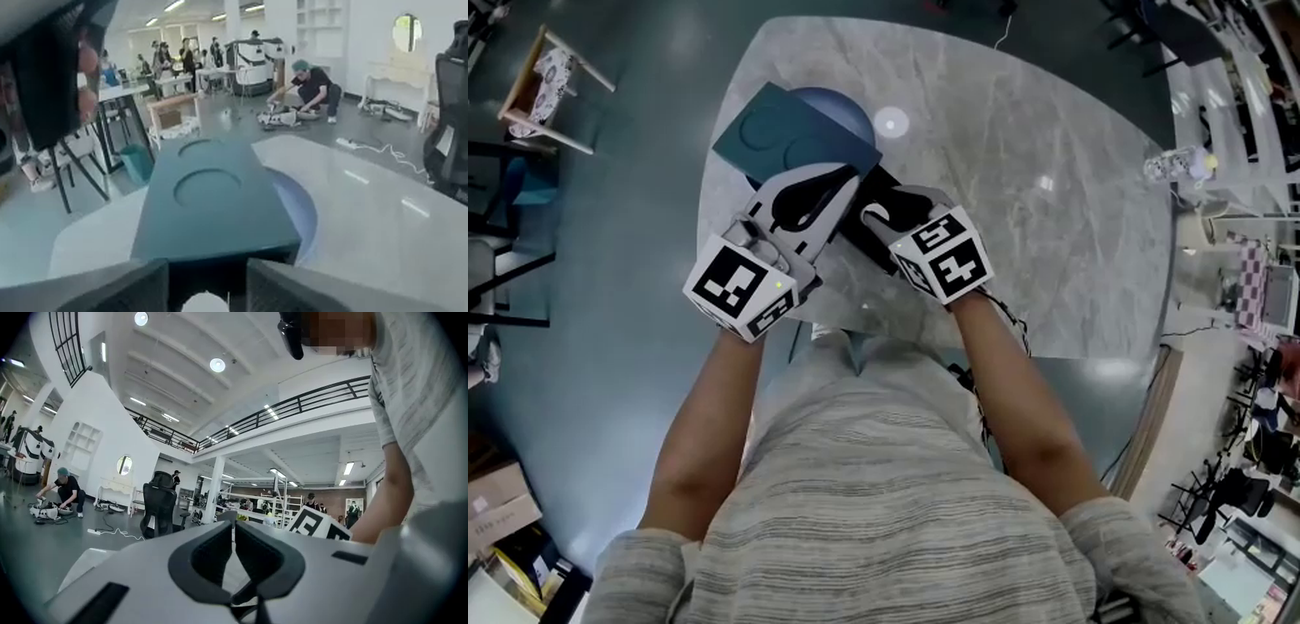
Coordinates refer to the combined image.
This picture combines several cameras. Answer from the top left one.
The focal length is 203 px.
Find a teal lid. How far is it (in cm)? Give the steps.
Position in the image: (216, 199)
Endpoints: (144, 202), (281, 199)
Size in pixels = sqrt((281 - 144)^2 + (202 - 199)^2) = 137 px
Actual size ≈ 15.2 cm
Depth = focal length * actual size / size in pixels = 203 * 15.2 / 137 = 22.5 cm
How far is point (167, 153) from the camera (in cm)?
32.5
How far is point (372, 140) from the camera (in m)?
1.957
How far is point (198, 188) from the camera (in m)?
0.240
